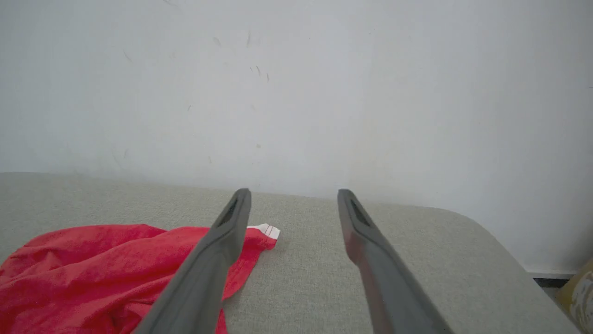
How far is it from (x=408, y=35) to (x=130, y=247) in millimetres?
511

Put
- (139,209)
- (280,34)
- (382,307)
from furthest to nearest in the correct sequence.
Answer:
(280,34) > (139,209) > (382,307)

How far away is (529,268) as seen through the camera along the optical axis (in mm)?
626

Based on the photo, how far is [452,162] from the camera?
497 millimetres

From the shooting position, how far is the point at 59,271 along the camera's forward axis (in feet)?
0.670

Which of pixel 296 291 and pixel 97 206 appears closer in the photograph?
pixel 296 291

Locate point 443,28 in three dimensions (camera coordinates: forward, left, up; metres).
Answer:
(0.382, -0.256, 0.238)

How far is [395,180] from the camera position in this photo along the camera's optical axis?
53.3 cm

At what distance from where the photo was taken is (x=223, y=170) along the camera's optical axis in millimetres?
574

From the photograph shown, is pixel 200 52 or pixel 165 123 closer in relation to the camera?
pixel 200 52

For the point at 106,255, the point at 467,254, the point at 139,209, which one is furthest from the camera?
the point at 139,209

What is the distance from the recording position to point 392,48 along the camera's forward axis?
406 millimetres

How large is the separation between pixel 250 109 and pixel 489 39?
45.9 cm

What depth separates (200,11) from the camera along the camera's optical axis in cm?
41.0

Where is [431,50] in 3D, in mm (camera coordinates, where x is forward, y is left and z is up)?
(400, -245, 207)

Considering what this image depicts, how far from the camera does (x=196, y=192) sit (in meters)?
0.425

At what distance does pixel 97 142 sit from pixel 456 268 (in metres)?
0.797

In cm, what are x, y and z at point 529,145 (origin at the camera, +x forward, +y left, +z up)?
(46.0, -49.3, 4.4)

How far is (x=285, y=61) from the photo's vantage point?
43.6 centimetres

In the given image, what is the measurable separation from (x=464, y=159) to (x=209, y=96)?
0.569 meters

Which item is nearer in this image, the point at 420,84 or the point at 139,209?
the point at 139,209

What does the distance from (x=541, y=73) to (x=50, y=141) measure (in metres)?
1.140

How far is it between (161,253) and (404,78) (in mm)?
472
